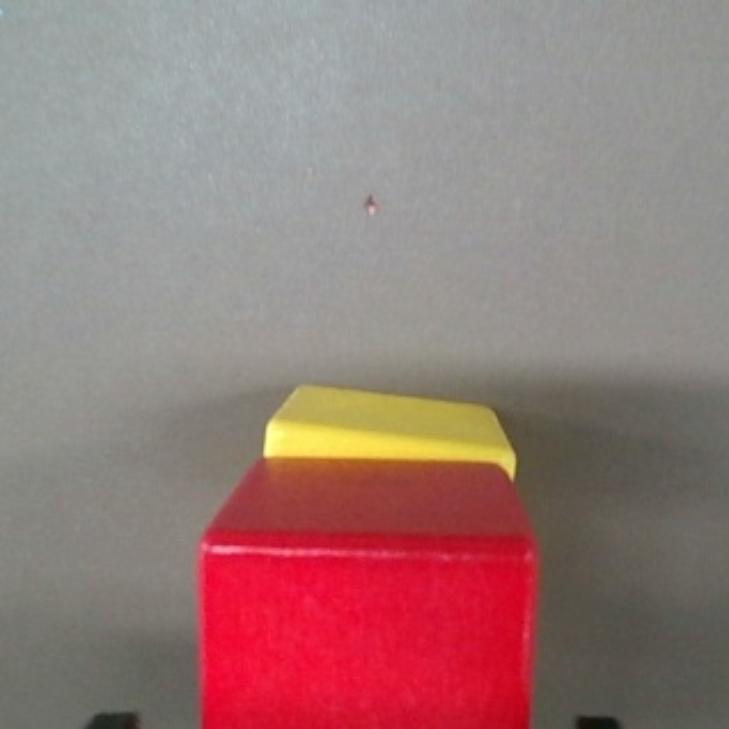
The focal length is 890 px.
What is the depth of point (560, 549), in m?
0.228
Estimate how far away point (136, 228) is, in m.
0.213
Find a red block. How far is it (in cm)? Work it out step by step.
Location: (367, 585)
Opposite edges: (203, 646), (531, 653)
Size in pixels = √((531 − 203)² + (653 − 646)²) = 328 px
Actual size ≈ 4.9 cm
Distance from the camera = focal length × actual size ÷ size in pixels = 890 × 4.9 ÷ 328 = 13.3 cm
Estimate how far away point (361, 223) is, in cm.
21.3
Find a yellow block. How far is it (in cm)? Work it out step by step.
Location: (347, 425)
Opposite edges: (270, 420), (506, 438)
Size in pixels = √((506 − 270)² + (438 − 420)²) = 237 px
Actual size ≈ 5.1 cm
Distance from the camera = focal length × actual size ÷ size in pixels = 890 × 5.1 ÷ 237 = 19.2 cm
